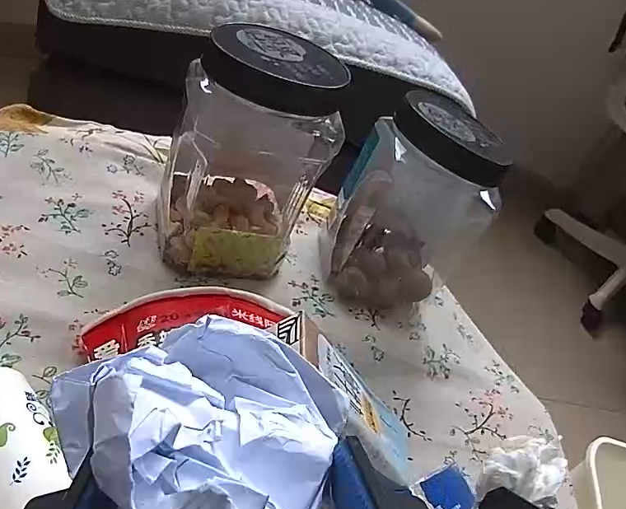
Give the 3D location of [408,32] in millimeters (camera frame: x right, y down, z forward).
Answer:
(148, -326, 689)

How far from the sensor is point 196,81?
299 millimetres

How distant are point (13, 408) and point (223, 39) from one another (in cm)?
23.7

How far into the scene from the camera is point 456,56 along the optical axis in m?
1.204

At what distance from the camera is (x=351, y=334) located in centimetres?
37.7

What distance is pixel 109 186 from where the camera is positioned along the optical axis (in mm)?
390

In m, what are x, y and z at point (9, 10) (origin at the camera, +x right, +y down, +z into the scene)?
(-0.688, -0.625, 0.967)

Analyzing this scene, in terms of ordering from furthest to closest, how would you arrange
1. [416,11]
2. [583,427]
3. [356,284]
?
[416,11], [583,427], [356,284]

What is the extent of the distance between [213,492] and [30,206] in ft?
1.089

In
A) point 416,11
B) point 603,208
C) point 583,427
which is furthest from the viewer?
point 603,208

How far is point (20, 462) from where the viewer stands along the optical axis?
0.172 meters

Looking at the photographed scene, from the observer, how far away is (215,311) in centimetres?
27.9

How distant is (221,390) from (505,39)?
1.326 m

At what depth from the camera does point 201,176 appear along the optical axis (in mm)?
319

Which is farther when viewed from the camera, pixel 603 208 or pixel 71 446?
pixel 603 208

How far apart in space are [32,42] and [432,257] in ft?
3.639

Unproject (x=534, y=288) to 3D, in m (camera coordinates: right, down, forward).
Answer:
(0.528, 0.064, 1.123)

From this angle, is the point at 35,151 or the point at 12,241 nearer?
the point at 12,241

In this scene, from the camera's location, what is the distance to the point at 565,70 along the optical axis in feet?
4.034

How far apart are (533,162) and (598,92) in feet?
1.021

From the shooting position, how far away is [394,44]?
60.9cm

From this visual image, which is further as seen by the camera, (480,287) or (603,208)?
(603,208)

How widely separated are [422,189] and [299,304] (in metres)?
0.125
